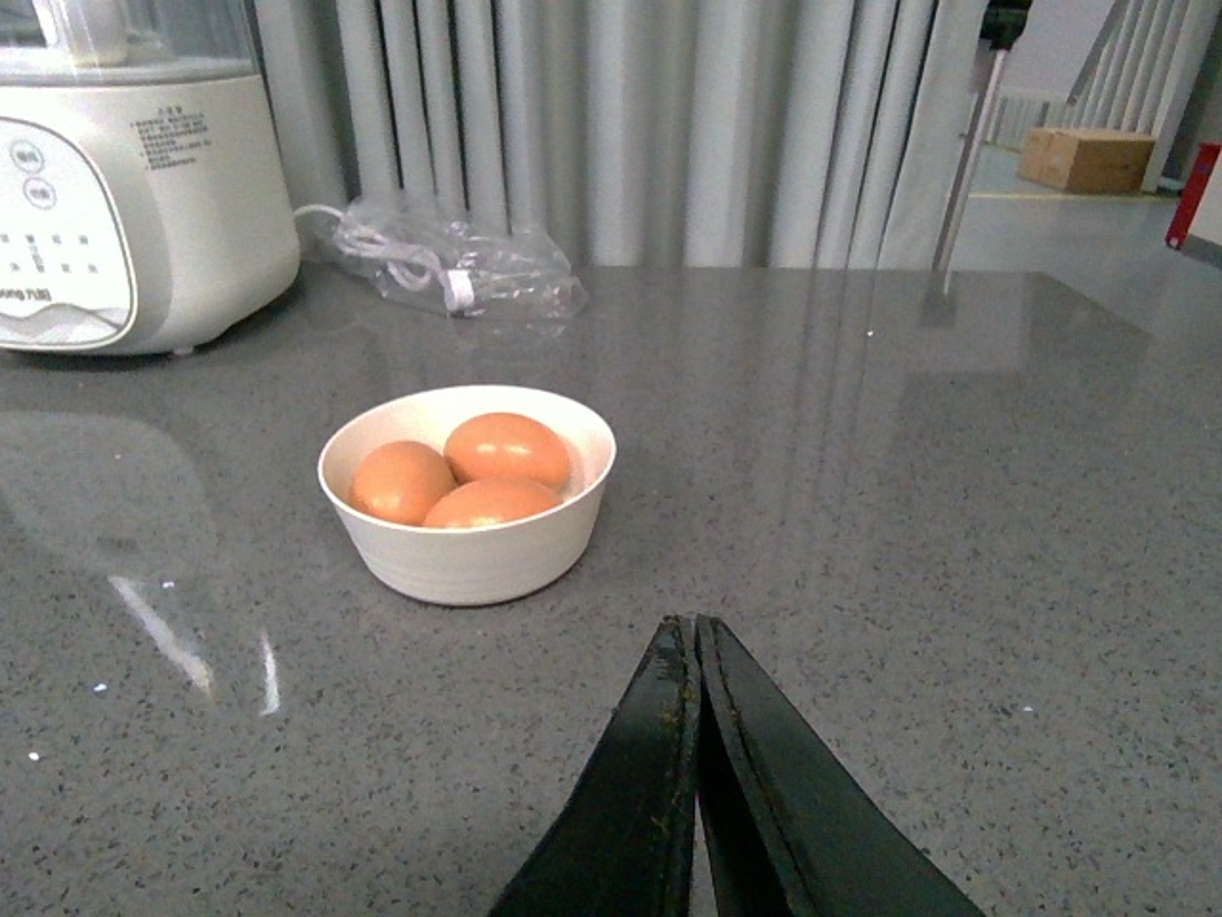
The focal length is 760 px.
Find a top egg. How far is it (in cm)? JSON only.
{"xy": [505, 447], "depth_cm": 33.4}
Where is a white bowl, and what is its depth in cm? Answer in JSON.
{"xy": [468, 553], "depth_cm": 26.9}
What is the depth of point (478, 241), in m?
0.580
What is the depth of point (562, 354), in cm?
53.4
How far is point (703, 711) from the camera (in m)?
0.080
